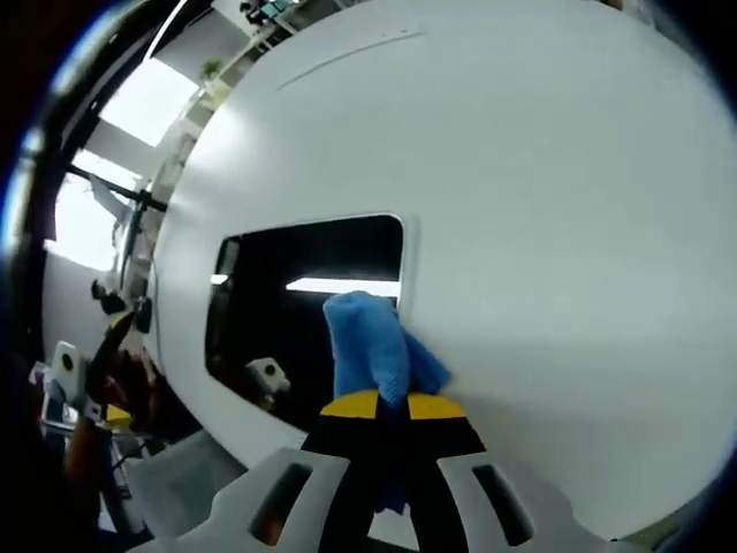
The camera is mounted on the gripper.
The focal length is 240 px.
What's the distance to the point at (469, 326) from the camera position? 0.126m.
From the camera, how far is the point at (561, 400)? 0.094m.
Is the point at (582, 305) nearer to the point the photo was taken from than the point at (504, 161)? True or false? True.
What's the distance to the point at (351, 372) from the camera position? 0.119m.
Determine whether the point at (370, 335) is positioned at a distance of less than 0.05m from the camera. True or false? False.
